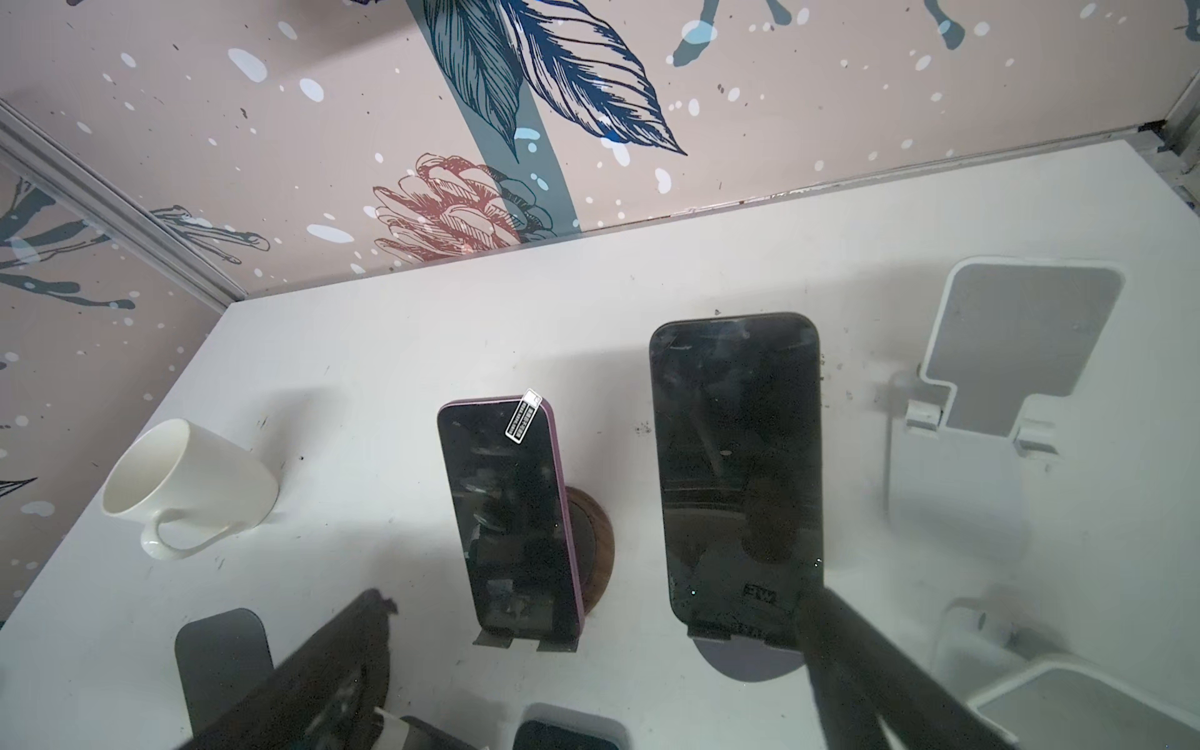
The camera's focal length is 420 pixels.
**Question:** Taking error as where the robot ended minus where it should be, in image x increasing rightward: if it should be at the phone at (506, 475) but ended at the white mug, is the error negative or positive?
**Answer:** negative

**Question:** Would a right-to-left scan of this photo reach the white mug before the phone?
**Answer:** no

